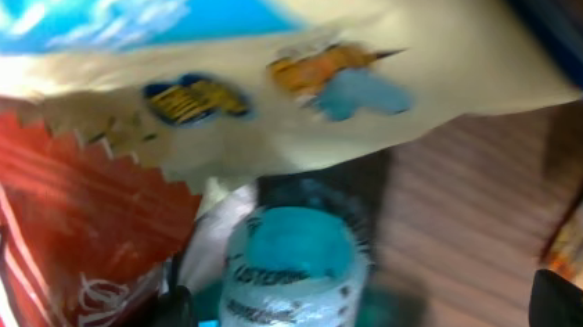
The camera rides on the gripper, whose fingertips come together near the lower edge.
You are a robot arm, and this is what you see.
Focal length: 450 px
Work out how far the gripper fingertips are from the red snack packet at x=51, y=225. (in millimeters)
That's about 58 mm.
